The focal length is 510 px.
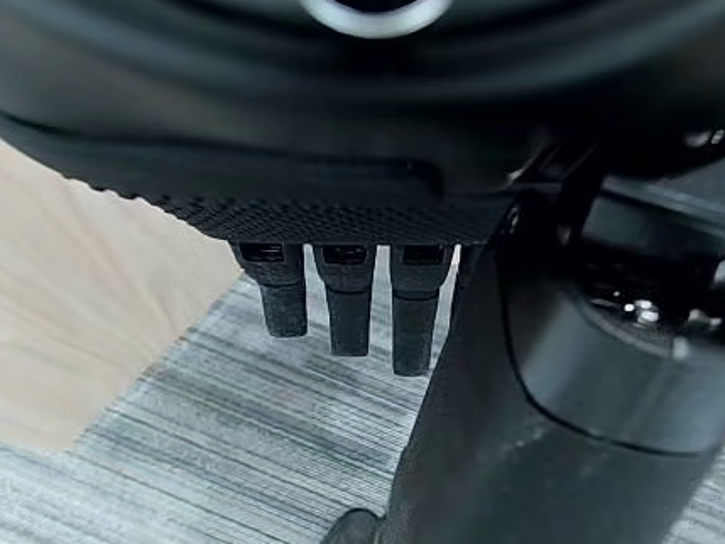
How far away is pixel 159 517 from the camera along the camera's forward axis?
1.809ft

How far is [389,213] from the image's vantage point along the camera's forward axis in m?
0.079

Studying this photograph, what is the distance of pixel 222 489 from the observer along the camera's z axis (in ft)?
1.845

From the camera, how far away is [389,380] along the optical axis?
0.607 m

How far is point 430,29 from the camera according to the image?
49mm

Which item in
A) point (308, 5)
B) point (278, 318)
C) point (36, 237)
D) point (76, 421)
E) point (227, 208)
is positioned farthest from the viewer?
point (76, 421)

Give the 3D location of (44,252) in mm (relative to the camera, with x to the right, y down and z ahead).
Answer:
(-222, -12, 376)

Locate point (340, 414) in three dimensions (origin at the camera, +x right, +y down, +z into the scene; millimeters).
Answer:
(-26, 170, 593)

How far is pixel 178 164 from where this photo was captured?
6.6cm

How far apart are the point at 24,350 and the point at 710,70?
482mm

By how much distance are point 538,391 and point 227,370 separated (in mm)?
591

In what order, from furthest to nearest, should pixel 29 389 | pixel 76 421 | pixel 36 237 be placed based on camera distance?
pixel 76 421, pixel 29 389, pixel 36 237

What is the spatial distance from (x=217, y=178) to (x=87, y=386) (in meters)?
0.529

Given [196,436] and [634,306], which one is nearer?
[634,306]

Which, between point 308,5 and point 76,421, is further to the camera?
point 76,421

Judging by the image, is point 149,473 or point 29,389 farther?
point 149,473

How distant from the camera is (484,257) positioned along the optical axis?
0.067 m

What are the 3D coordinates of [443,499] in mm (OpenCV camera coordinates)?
(12, 33, 70)

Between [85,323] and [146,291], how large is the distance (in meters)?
0.063

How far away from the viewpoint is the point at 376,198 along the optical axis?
7.1 centimetres

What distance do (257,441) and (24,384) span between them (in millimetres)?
238

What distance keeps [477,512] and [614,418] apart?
24 mm

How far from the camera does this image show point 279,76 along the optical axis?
5.3 centimetres
